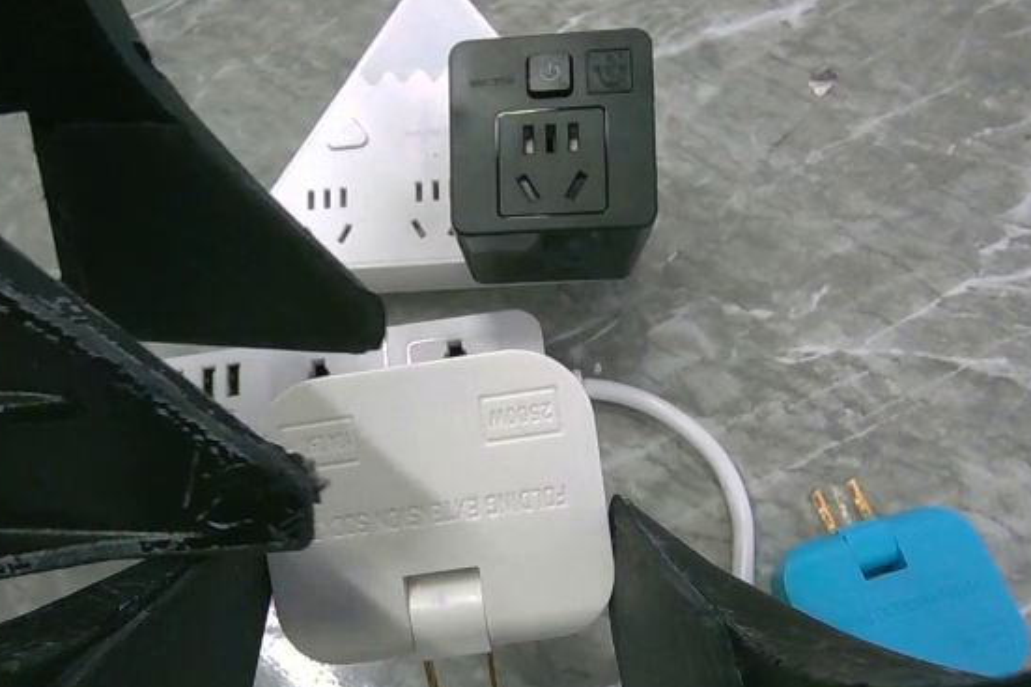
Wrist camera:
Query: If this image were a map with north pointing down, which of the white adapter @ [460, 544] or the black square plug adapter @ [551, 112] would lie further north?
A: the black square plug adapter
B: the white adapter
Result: B
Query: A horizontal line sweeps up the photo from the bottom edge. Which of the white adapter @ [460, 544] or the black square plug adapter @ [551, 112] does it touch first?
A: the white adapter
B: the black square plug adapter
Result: A
